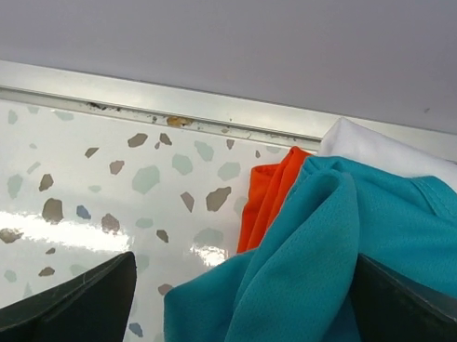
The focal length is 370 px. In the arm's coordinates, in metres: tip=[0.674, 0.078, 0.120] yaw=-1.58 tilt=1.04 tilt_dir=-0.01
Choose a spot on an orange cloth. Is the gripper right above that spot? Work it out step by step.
Orange cloth: pixel (272, 180)
Going straight down, the gripper lands at: (240, 262)
Gap right in the image ≈ 0.018 m
Gap up in the image ≈ 0.048 m
Image right, in the arm's axes = (cos(yaw), sin(yaw)) = (cos(-1.58), sin(-1.58)) = (-0.009, -1.000)
Image up, in the arm's axes = (-sin(yaw), cos(yaw)) = (1.000, -0.009)
Move = gap right * image right + gap up * image up = 0.018 * (-0.009, -1.000) + 0.048 * (1.000, -0.009) = (0.048, -0.018) m
Goal = tip + move = (0.674, 0.078) + (0.048, -0.018) = (0.722, 0.060) m
Distance to move = sqrt(0.048^2 + (-0.018)^2) = 0.051 m
Lined up (within 0.02 m)? 0.051 >= 0.02, so no
